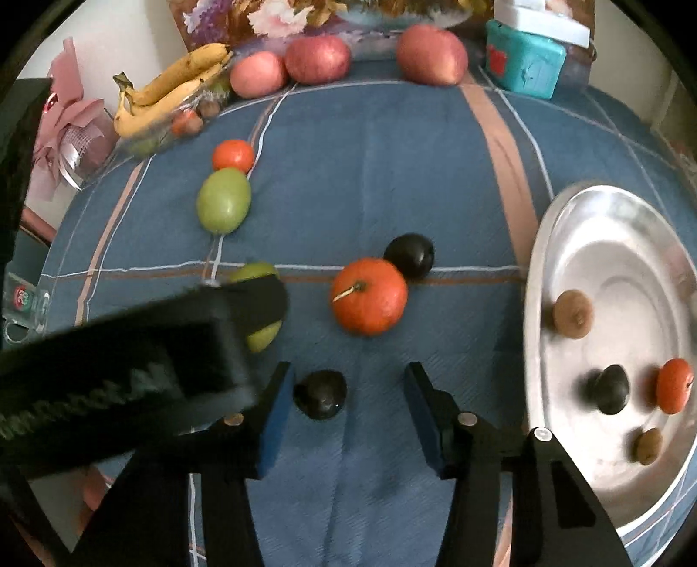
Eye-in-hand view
How far from the camera would you say the spot at (225,257) is?
A. 6.8 in
B. 11.8 in
A
Distance of the spot at (518,256) relative to the spot at (134,228)?
A. 27.9 in
B. 6.7 in
C. 13.7 in
D. 3.3 in
C
Depth reading at the spot at (349,309)?
A. 4.7 in
B. 1.5 in
C. 8.4 in
D. 2.7 in
A
Let me know the depth of the spot at (442,289).
A. 11.8 in
B. 5.5 in
C. 17.2 in
D. 8.0 in
B
Seen from the camera, which is farther off, the spot at (134,228) or the spot at (565,267)?
A. the spot at (565,267)
B. the spot at (134,228)
B
Checking: how far is the spot at (397,396) from my camera right now?
A. 3.5 in
B. 5.0 in
B
What's the z-distance of the spot at (518,256) from the camera?
A. 5.3 in
B. 10.7 in
A
Distance of the spot at (565,267) relative to the spot at (397,396)?
A. 2.9 in
B. 5.1 in
C. 1.7 in
B
